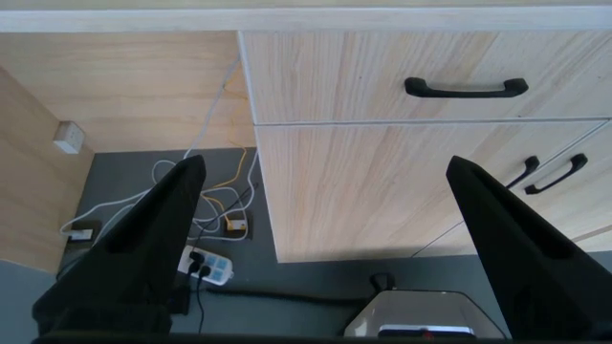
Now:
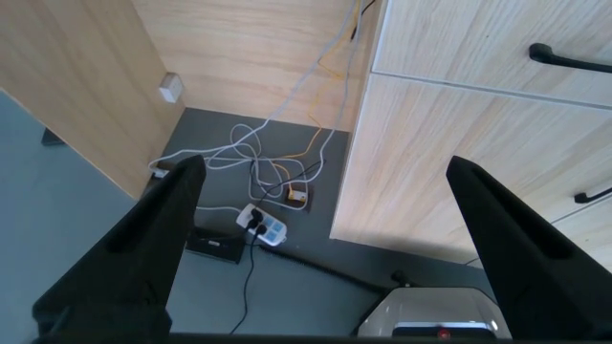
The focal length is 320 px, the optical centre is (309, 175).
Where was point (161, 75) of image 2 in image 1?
[53, 128]
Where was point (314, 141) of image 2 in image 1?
[242, 164]
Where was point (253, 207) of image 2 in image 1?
[191, 249]
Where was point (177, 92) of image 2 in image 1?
[78, 140]
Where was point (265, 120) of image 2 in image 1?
[186, 151]
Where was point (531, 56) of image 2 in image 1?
[407, 91]
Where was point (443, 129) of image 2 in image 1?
[349, 160]
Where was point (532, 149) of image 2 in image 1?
[438, 162]
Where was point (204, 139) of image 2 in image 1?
[122, 186]
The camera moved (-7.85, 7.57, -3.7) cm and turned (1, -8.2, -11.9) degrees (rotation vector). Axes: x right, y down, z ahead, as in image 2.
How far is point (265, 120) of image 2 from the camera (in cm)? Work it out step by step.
In image 1: (186, 151)
Lens distortion: small
Without the rotation = (186, 151) rotated by (-1, 8.2, 11.9) degrees = (243, 138)
Disparity in x = 243 − 265 = -22 px
Pixels from centre = 243 − 309 = -66 px
Depth = (focal length × move right − pixels from centre × move ahead) / disparity = (320 × (-7.85) − (-66) × (-3.7)) / (-22) = (-2512 − 244.2) / (-22) = -2756.2 / (-22) = 125.3 cm
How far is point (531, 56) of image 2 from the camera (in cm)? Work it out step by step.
In image 1: (407, 91)
Lens distortion: small
Without the rotation = (407, 91) rotated by (-1, 8.2, 11.9) degrees = (475, 120)
Disparity in y = 120 − 56 = 64 px
Pixels from centre = 120 − 175 = -55 px
Depth = (focal length × move down − pixels from centre × move ahead) / disparity = (320 × 7.57 − (-55) × (-3.7)) / 64 = (2422.4 − 203.5) / 64 = 2218.9 / 64 = 34.7 cm
